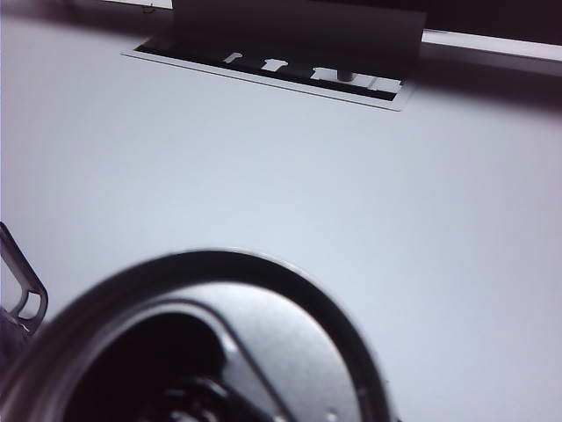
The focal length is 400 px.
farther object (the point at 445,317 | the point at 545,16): The point at 545,16
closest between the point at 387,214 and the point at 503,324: The point at 503,324
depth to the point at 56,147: 41cm
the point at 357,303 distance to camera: 25cm
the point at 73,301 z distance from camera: 26cm
